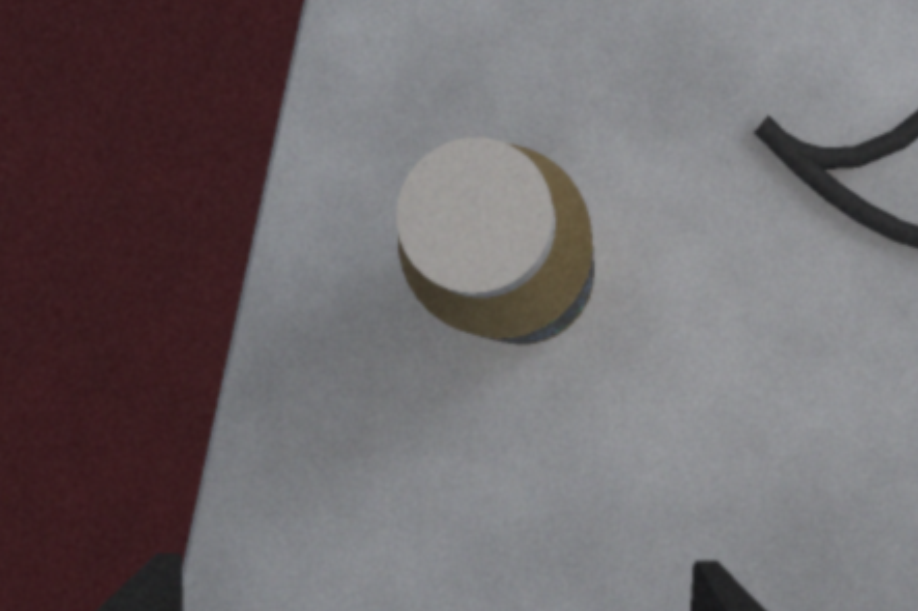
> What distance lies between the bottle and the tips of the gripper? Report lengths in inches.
2.7
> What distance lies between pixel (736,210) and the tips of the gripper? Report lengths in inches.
7.6
